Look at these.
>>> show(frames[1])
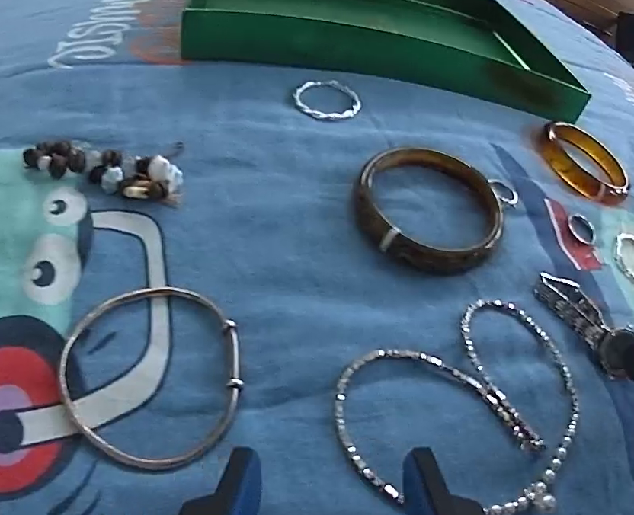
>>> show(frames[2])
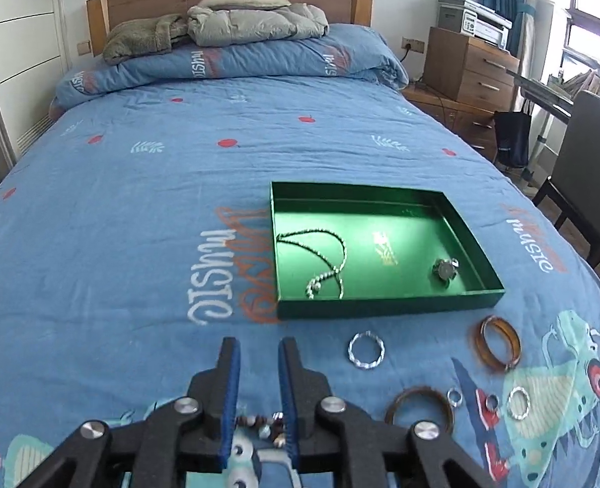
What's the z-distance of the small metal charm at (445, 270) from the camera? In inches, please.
14.9 inches
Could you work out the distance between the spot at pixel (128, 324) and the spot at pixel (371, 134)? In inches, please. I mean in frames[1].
6.4 inches
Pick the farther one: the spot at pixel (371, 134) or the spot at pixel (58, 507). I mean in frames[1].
the spot at pixel (371, 134)
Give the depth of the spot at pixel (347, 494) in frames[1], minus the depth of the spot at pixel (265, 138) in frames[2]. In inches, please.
-20.3 inches
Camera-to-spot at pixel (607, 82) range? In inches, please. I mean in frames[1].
18.1 inches
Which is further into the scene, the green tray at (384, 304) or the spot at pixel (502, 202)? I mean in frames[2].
the spot at pixel (502, 202)
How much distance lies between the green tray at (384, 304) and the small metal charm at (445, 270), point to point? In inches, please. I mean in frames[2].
4.9 inches
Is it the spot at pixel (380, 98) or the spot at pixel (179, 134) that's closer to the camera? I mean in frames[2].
the spot at pixel (179, 134)
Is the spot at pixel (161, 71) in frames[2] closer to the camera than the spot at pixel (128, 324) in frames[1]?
no
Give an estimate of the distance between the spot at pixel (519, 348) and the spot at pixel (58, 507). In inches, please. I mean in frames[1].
7.4 inches
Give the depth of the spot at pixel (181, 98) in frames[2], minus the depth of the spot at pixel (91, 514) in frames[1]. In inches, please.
30.0 inches
